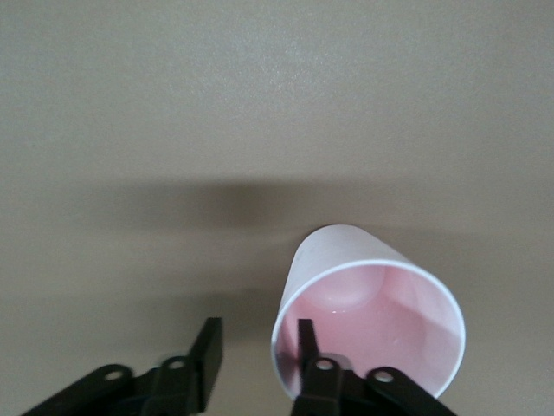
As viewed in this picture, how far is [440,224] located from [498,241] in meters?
0.041

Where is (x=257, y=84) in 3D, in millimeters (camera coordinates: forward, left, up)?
(185, 12, 70)

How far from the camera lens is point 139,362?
0.223m

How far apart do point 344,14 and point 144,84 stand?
0.114 m

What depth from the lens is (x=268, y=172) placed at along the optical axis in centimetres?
19.7

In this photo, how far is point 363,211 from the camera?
20.4 cm

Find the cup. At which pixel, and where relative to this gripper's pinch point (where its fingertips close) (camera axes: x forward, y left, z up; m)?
(382, 302), offset (0.030, -0.070, 0.009)

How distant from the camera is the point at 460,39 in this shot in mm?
183

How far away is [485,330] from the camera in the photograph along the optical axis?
0.227 metres

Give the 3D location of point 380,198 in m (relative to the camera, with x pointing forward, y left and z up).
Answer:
(0.203, -0.061, 0.008)

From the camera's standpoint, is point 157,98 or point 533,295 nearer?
point 157,98

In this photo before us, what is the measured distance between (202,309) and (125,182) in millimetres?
92

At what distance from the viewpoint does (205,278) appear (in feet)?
0.691

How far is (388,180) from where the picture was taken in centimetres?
20.0

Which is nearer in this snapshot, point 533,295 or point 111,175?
point 111,175

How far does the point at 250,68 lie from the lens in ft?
0.601

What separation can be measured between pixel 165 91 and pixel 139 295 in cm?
12.5

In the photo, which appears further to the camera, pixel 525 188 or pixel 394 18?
pixel 525 188
